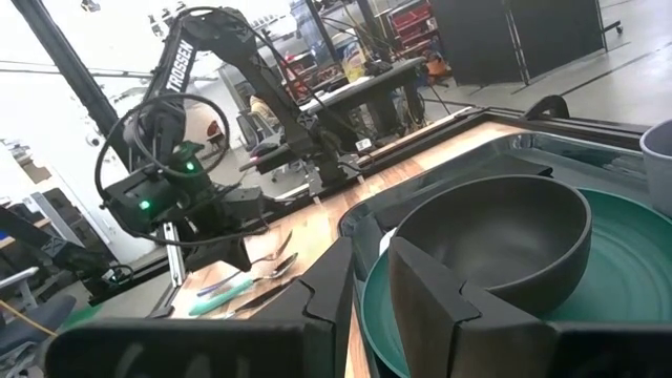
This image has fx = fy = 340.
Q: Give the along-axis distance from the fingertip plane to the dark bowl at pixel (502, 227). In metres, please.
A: About 0.196 m.
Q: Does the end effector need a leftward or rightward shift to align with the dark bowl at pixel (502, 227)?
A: Right.
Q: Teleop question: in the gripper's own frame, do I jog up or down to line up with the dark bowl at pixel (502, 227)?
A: Down.
